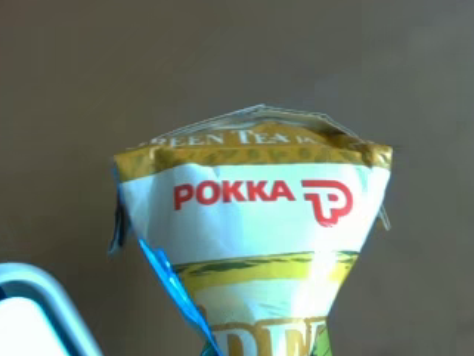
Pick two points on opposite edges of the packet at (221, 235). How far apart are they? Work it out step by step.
Actual size ≈ 5.0 cm
Edges: (118, 186), (337, 290)
Size in pixels = sqrt((337 - 118)^2 + (290 - 186)^2) = 242 px
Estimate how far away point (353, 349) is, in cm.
25.7
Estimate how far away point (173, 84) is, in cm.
24.4
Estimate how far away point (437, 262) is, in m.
0.24
